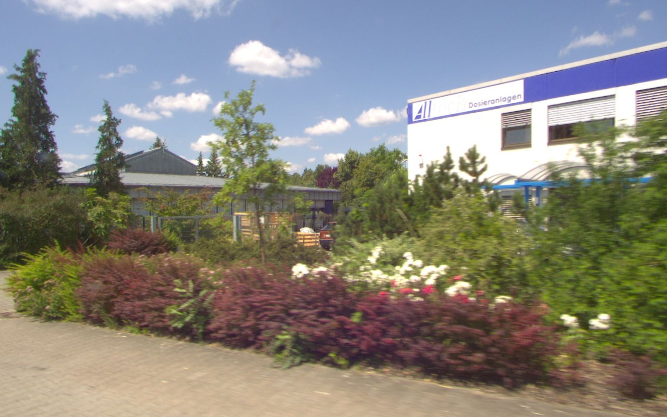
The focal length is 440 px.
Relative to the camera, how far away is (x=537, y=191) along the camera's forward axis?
15.3 meters

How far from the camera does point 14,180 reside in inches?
701

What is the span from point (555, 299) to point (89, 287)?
21.3ft

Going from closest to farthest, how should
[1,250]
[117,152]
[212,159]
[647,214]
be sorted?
[647,214], [1,250], [117,152], [212,159]

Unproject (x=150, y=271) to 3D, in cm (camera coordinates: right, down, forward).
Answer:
(-277, 91, 649)

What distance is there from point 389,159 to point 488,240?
4212 cm

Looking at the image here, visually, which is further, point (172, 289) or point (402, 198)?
point (402, 198)

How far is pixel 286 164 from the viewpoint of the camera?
7.17 meters

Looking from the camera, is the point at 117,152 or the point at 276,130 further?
the point at 117,152

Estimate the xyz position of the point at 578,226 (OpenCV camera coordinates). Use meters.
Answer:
(3.63, 0.26, 6.63)

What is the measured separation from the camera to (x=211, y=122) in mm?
8116

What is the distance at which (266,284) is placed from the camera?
4859mm

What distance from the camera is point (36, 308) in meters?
6.41

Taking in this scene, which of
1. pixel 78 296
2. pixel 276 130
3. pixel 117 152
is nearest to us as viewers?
pixel 78 296

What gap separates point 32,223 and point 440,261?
14.2 meters

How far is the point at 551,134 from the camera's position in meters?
15.3

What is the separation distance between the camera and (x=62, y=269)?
623cm

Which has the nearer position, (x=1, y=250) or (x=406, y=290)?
(x=406, y=290)

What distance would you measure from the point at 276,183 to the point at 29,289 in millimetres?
4267

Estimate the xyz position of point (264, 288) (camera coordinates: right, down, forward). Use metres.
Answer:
(-0.80, 0.89, 5.00)

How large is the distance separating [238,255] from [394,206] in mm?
4010

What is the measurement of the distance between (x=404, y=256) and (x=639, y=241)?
3045 mm

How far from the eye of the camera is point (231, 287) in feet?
16.9
